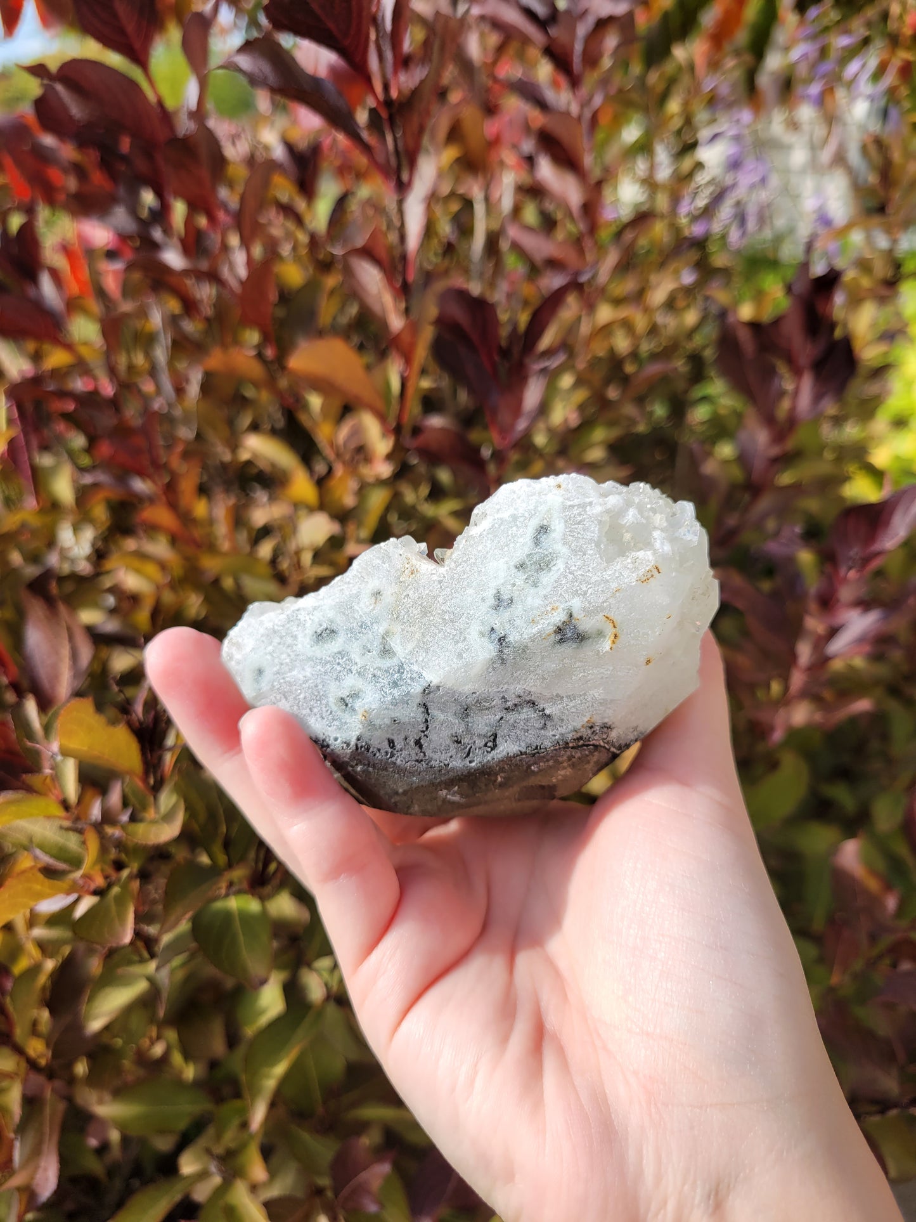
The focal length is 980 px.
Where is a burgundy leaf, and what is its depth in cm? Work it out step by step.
Position in the image: (428, 85)
Endpoints: (409, 170), (451, 17)
Size in pixels = √((451 - 409)² + (170 - 17)²) = 159 px
Real size ≈ 5.5 cm
Depth = focal length · real size / size in pixels = 980 · 5.5 / 159 = 33.9 cm
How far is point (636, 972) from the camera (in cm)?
32.6
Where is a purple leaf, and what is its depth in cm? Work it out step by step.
Position in the image: (296, 84)
Endpoints: (239, 47), (371, 150)
Size in pixels = √((371 - 239)² + (150 - 47)²) = 167 px
Real size ≈ 5.5 cm
Depth = focal length · real size / size in pixels = 980 · 5.5 / 167 = 32.3 cm
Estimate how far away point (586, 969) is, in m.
0.34
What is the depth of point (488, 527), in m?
0.32
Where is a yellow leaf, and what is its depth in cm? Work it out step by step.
Position in the image: (336, 371)
Endpoints: (299, 346), (383, 404)
Size in pixels = √((383 - 299)² + (404 - 346)²) = 102 px
Real size ≈ 3.7 cm
Depth = focal length · real size / size in pixels = 980 · 3.7 / 102 = 35.5 cm
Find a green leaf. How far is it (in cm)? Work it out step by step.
Position in the image: (274, 1058)
Endpoints: (250, 1127), (300, 1008)
Size in pixels = √((300 - 250)² + (1127 - 1008)²) = 129 px
Real size ≈ 4.6 cm
Depth = focal length · real size / size in pixels = 980 · 4.6 / 129 = 34.9 cm
